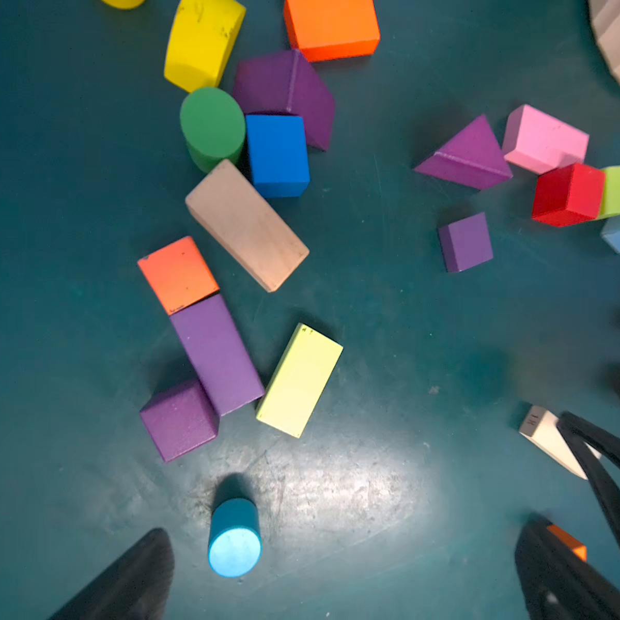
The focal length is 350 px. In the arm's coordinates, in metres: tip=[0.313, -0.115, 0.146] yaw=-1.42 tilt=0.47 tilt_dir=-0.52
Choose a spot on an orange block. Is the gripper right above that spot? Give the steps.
Orange block: at (178, 274)
Spot straight below the gripper: (281, 405)
Error right in the picture ≈ -0.053 m
Error up in the picture ≈ 0.072 m
Picture right, in the arm's axes = (cos(yaw), sin(yaw)) = (cos(-1.42), sin(-1.42)) = (0.150, -0.989)
Picture up, in the arm's axes = (-sin(yaw), cos(yaw)) = (0.989, 0.150)
Move = error right × picture right + error up × picture up = -0.053 × (0.150, -0.989) + 0.072 × (0.989, 0.150) = (0.063, 0.063) m
New position = tip + move = (0.313, -0.115) + (0.063, 0.063) = (0.376, -0.052) m
Length of the move = √(0.063² + 0.063²) = 0.089 m
Lined up (within 0.02 m)? 0.089 ≥ 0.02, so no
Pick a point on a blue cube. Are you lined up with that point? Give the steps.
Blue cube: at (274, 134)
Spot straight below the gripper: (281, 405)
Error right in the picture ≈ -0.002 m
Error up in the picture ≈ 0.138 m
Picture right, in the arm's axes = (cos(yaw), sin(yaw)) = (cos(-1.42), sin(-1.42)) = (0.150, -0.989)
Picture up, in the arm's axes = (-sin(yaw), cos(yaw)) = (0.989, 0.150)
Move = error right × picture right + error up × picture up = -0.002 × (0.150, -0.989) + 0.138 × (0.989, 0.150) = (0.136, 0.023) m
New position = tip + move = (0.313, -0.115) + (0.136, 0.023) = (0.449, -0.092) m
Length of the move = √(0.136² + 0.023²) = 0.138 m
Lined up (within 0.02 m)? 0.138 ≥ 0.02, so no
